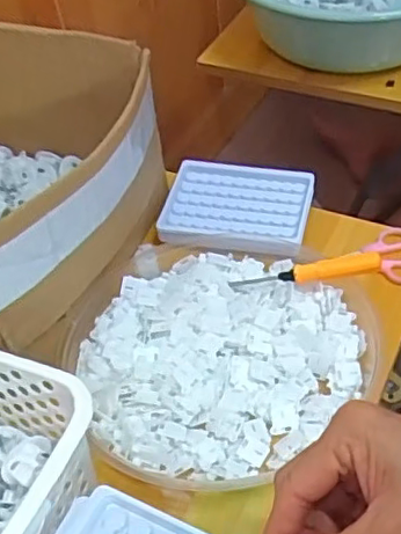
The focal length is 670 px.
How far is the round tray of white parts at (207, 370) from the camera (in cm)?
52.2
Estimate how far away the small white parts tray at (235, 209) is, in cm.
62.3
